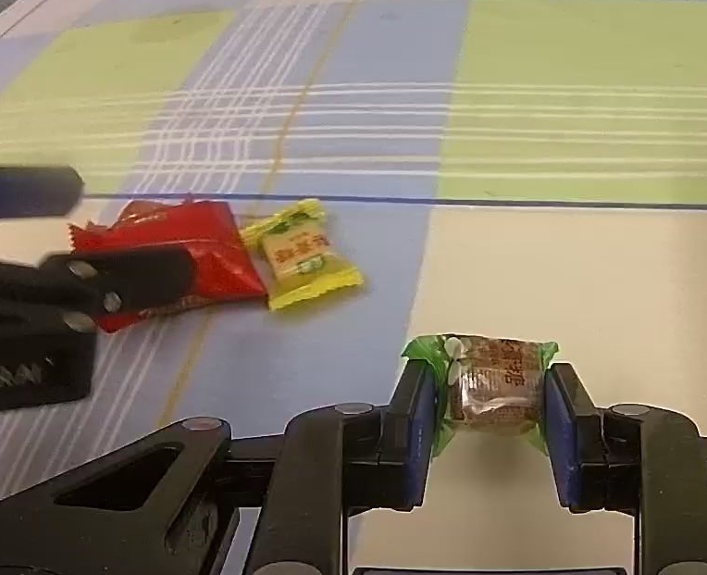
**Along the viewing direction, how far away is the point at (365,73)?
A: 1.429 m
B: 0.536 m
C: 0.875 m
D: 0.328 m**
D

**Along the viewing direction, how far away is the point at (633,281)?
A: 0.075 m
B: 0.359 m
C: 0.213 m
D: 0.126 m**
C

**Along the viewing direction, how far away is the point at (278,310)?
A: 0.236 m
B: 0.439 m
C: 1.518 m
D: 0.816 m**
A

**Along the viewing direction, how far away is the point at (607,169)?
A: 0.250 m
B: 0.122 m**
A

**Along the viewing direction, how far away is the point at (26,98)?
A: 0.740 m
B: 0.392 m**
B

